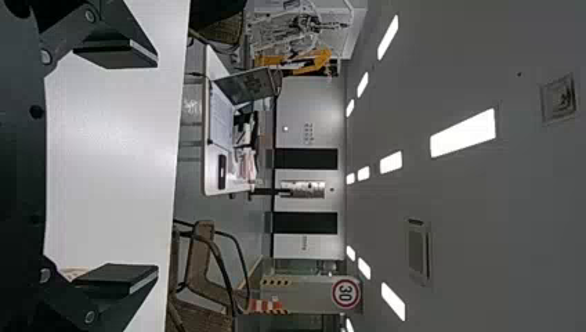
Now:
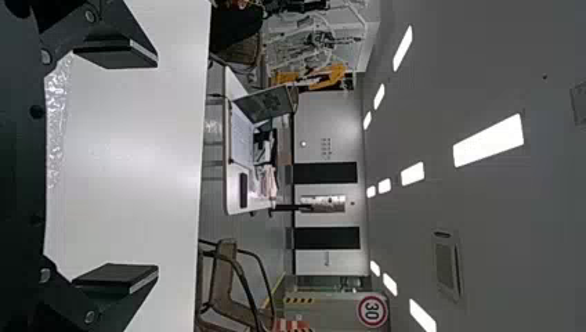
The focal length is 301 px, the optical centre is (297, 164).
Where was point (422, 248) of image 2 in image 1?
[396, 234]
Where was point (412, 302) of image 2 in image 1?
[384, 285]
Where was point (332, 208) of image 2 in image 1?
[311, 193]
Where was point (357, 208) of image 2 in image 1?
[336, 194]
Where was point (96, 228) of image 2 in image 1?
[66, 202]
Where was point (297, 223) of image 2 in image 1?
[276, 207]
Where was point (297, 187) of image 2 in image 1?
[278, 171]
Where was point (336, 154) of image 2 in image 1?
[318, 140]
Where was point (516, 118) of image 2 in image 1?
[490, 112]
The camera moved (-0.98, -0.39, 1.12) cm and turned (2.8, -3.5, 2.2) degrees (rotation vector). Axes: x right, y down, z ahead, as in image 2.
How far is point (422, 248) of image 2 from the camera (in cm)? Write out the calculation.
Same point in image 1: (396, 234)
Lens distortion: small
Corrected for the turn = (396, 234) rotated by (-2.8, 3.5, -2.2) degrees = (421, 247)
Disparity in x = 421 − 422 = -1 px, too small to triangulate
Depth by eye ≈ 481.9 cm
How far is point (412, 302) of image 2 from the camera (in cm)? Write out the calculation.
Same point in image 1: (384, 285)
Lens distortion: small
Corrected for the turn = (384, 285) rotated by (-2.8, 3.5, -2.2) degrees = (412, 301)
Disparity in y = 301 − 302 = -1 px, too small to triangulate
Depth by eye ≈ 529.1 cm
